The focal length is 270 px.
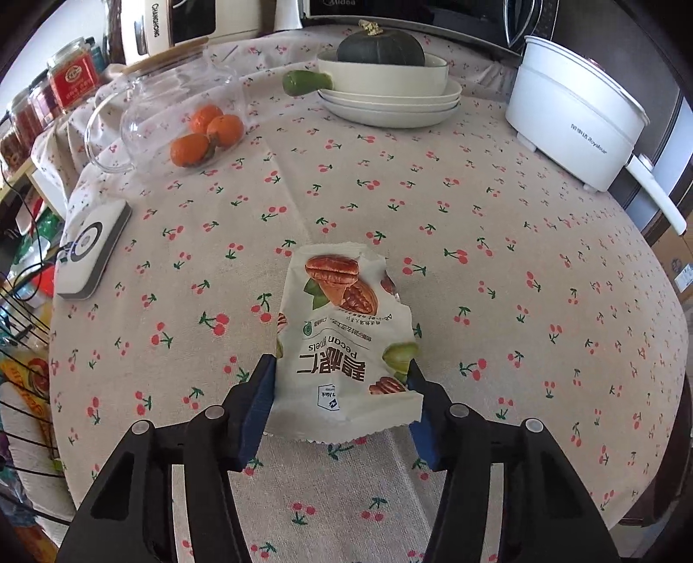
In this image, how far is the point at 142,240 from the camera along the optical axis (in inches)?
6.31

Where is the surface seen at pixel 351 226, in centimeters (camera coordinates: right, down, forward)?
(0.8, -4.2, 16.8)

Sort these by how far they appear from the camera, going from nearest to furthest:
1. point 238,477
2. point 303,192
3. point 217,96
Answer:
point 238,477
point 303,192
point 217,96

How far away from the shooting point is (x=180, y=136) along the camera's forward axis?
243 mm

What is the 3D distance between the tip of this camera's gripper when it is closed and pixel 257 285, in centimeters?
6.1

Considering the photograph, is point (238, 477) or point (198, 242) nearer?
point (238, 477)

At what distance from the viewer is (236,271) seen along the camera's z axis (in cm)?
14.9

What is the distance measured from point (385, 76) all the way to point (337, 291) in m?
0.22

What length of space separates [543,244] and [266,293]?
0.695ft

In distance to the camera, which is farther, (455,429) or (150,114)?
(150,114)

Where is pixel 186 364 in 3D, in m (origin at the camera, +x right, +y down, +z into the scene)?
(-0.080, 0.038, 0.120)

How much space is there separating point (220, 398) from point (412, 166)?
0.22 metres

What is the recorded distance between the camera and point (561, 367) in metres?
0.12

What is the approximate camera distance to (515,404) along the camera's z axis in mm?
113

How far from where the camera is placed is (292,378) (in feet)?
0.32

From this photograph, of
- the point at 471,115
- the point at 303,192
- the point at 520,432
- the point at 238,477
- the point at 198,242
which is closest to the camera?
the point at 520,432

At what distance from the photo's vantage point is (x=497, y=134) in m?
0.27

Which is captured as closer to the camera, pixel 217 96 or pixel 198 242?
pixel 198 242

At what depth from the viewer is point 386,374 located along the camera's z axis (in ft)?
0.31

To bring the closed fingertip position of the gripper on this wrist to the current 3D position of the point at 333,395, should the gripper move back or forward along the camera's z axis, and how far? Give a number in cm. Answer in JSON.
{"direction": "back", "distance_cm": 4.3}

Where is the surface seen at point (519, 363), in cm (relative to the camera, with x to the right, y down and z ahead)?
(10.4, 4.1, 12.4)

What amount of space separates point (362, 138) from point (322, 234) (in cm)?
13.5

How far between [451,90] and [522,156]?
122mm

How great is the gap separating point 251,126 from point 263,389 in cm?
27.5

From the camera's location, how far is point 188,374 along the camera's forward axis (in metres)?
0.12

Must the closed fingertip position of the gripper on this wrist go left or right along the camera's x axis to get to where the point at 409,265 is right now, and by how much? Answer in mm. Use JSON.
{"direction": "right", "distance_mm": 42}

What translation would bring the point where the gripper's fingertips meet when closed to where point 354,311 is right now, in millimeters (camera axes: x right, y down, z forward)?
(7, -27, -20)
